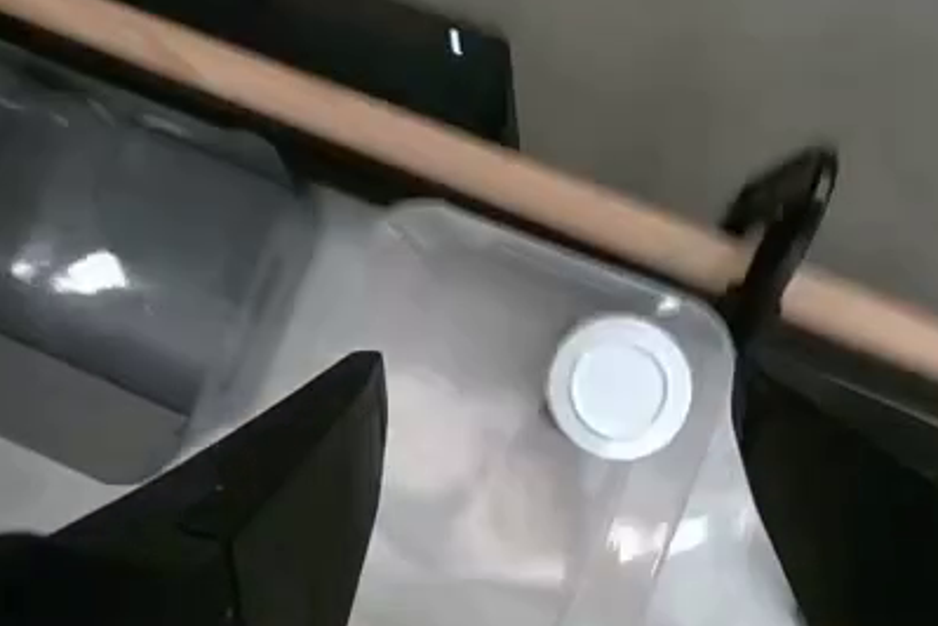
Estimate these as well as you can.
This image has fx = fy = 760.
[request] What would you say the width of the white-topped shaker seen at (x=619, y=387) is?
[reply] Approx. 4.4 cm.
